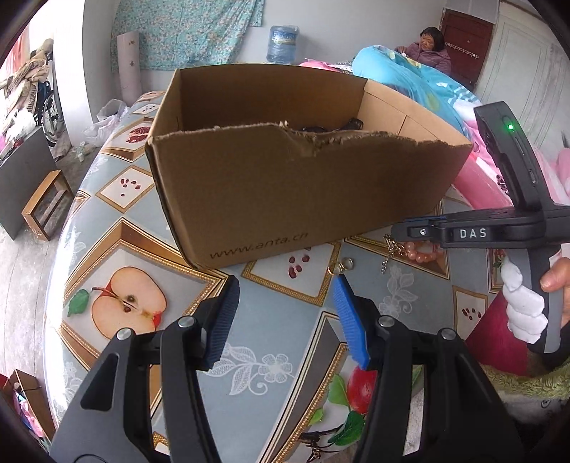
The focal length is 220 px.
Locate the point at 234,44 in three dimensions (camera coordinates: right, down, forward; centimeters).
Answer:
(-45.4, -164.6, 138.2)

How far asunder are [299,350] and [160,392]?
0.103m

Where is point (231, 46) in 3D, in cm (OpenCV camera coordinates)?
(-48.0, -163.1, 138.8)

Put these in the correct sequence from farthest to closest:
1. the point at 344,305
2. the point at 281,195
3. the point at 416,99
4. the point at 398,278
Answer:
the point at 416,99 > the point at 398,278 > the point at 281,195 > the point at 344,305

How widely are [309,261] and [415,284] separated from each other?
109mm

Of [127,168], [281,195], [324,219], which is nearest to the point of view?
[281,195]

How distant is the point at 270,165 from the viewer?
0.345 feet

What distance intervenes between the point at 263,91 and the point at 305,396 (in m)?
0.340

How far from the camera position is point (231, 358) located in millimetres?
127

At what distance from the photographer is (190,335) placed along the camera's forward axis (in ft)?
0.225

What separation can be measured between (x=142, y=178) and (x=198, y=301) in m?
0.171

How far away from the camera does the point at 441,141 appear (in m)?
0.137

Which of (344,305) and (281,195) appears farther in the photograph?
(281,195)

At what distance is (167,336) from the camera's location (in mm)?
64

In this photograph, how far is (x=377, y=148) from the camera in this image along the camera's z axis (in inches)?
4.72

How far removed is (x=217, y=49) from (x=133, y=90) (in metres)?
0.817

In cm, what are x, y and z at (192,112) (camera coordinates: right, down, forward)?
(-12.5, -15.8, 24.5)

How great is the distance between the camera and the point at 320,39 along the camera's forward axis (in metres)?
1.519

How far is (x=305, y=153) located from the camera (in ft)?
0.347

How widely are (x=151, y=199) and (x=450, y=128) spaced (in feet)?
1.170

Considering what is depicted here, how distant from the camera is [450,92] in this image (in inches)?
18.57

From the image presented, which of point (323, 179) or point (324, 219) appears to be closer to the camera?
point (323, 179)

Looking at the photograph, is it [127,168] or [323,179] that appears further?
[127,168]
